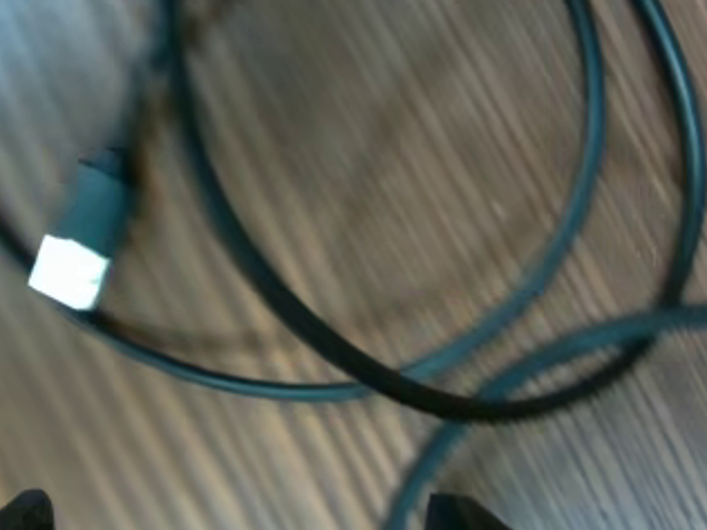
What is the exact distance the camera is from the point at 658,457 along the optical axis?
147mm

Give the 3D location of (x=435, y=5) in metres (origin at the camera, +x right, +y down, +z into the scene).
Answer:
(0.014, -0.048, 0.136)

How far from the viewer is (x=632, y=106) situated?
0.447 feet

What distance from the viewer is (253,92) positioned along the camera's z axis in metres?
0.143

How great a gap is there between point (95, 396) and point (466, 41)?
109mm

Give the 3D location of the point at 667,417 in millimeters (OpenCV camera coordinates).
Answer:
(58, 29, 145)

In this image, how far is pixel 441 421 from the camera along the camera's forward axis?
151mm

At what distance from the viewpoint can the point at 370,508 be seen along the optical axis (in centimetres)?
15.6

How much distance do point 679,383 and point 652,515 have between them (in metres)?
0.027

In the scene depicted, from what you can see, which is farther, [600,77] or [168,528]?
[168,528]

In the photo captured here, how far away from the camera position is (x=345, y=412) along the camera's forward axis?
15.3cm

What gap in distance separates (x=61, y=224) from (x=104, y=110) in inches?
1.05

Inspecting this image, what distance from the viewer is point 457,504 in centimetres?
9.1

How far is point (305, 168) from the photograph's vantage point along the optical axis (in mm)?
145

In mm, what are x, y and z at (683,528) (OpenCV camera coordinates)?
(63, 51, 149)

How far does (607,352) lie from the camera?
0.474 ft

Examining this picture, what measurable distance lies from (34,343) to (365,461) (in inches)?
3.13

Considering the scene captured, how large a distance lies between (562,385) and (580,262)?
0.024 meters

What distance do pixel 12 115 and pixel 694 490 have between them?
0.158 meters
